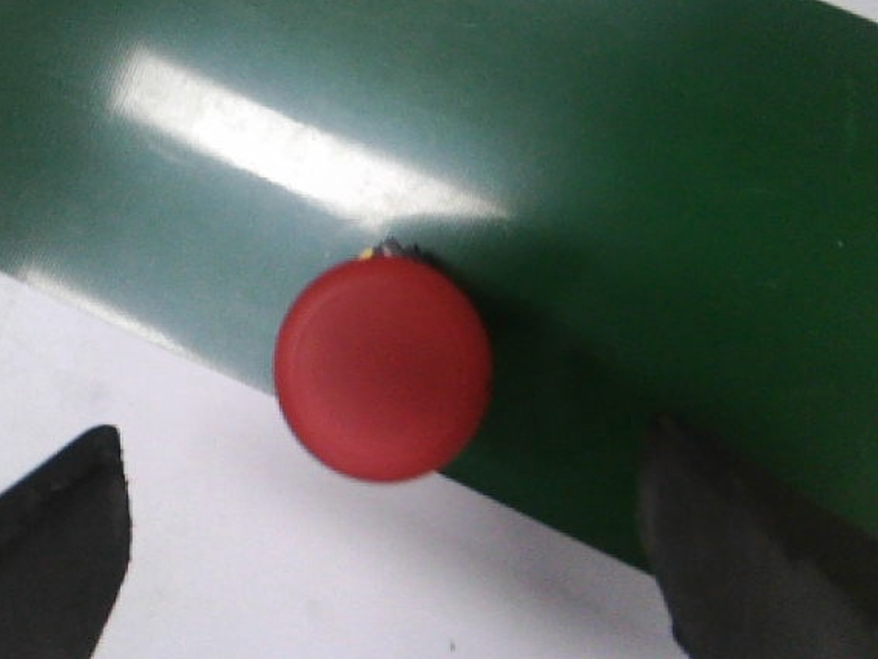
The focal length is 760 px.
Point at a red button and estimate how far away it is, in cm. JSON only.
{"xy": [381, 351], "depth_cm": 12.7}
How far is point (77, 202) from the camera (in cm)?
21.3
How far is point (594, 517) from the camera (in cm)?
20.1
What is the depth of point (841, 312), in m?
0.193
